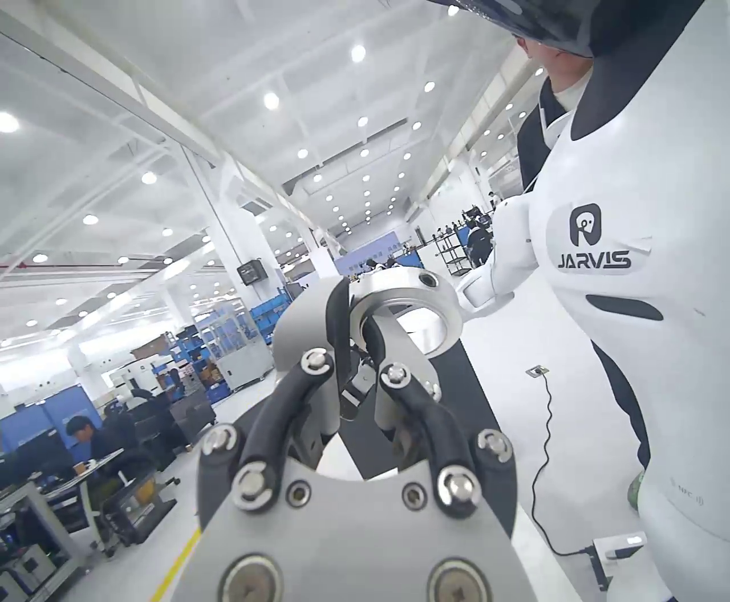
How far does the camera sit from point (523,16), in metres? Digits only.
0.22
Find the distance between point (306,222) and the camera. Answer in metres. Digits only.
6.92
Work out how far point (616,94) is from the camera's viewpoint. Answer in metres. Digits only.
0.19
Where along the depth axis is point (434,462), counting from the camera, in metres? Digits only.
0.06
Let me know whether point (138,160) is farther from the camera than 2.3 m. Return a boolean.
True
